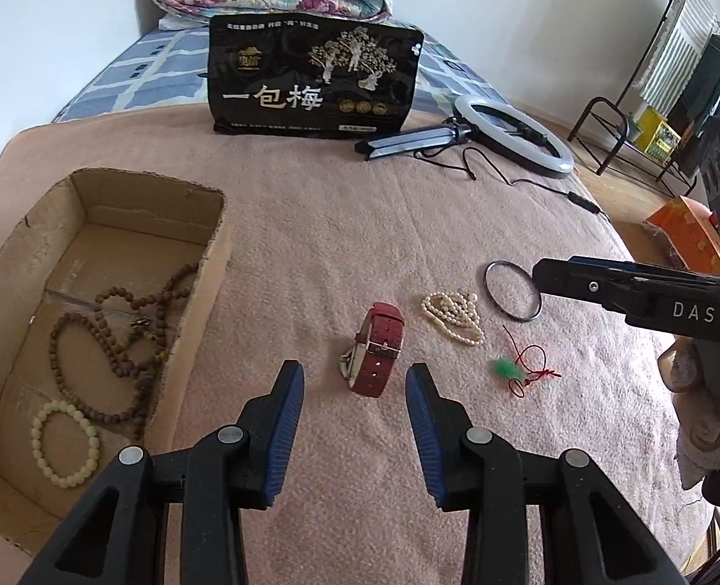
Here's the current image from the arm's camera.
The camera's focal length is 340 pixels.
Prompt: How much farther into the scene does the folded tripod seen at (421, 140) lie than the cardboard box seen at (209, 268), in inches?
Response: 8.1 inches

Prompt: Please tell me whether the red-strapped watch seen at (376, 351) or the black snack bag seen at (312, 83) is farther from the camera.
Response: The black snack bag

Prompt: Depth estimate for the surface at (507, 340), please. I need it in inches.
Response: 10.8 inches

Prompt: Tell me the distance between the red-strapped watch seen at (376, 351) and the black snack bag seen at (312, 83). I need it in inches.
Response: 11.9 inches

